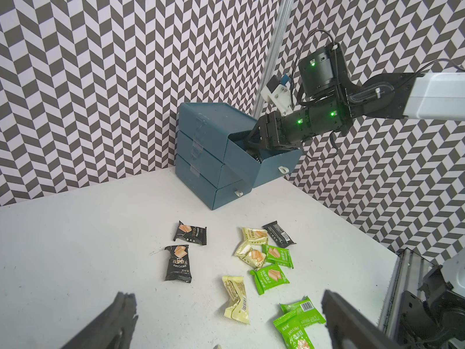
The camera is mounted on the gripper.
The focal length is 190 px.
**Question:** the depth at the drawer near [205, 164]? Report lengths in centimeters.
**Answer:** About 53.8 centimeters.

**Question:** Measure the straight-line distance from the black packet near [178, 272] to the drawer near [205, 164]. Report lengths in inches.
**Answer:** About 10.4 inches.

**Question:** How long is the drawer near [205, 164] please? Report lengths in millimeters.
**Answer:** About 200 millimeters.

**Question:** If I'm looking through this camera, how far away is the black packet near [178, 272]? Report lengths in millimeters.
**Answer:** About 401 millimeters.

